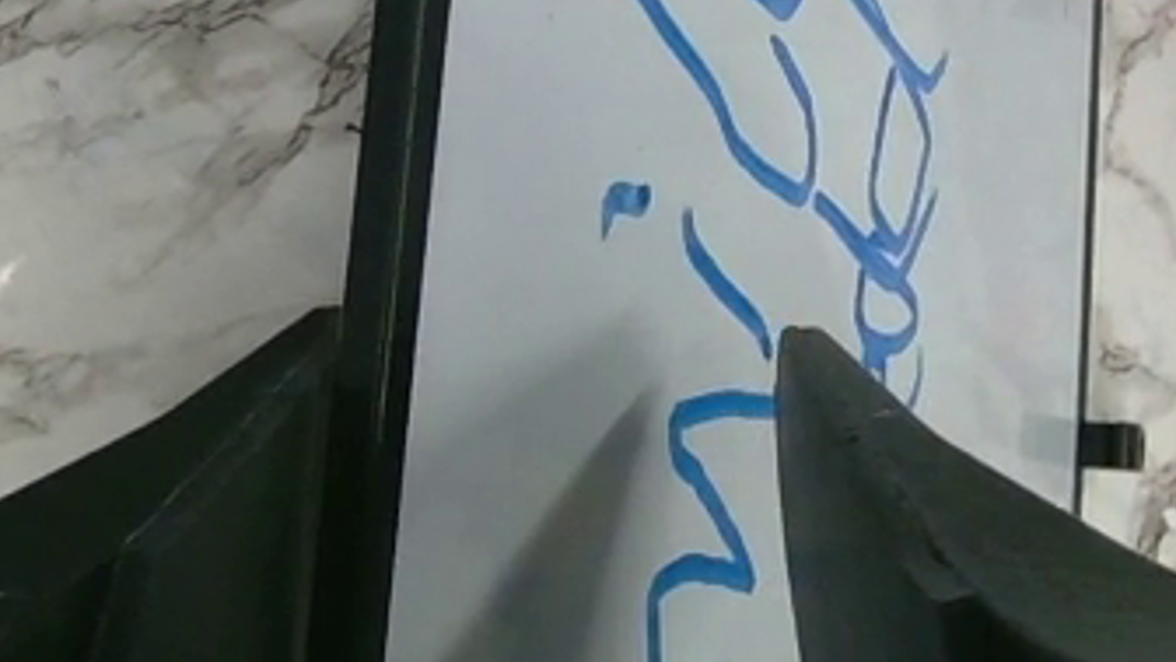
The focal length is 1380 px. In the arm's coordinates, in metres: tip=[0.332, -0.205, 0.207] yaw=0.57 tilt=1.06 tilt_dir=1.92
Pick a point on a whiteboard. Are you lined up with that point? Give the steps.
Whiteboard: pixel (673, 120)
Going straight down, the gripper lands at: (554, 361)
Offset right in the image: about 0.021 m
Offset up in the image: about 0.031 m
Image right, in the arm's axes = (cos(yaw), sin(yaw)) = (cos(0.57), sin(0.57)) = (0.842, 0.540)
Image up, in the arm's axes = (-sin(yaw), cos(yaw)) = (-0.540, 0.842)
Move = offset right * image right + offset up * image up = 0.021 * (0.842, 0.540) + 0.031 * (-0.540, 0.842) = (0.001, 0.037) m
Goal = tip + move = (0.332, -0.205) + (0.001, 0.037) = (0.333, -0.168) m
Distance to move = sqrt(0.001^2 + 0.037^2) = 0.037 m
Lined up (within 0.02 m)? 0.037 >= 0.02, so no
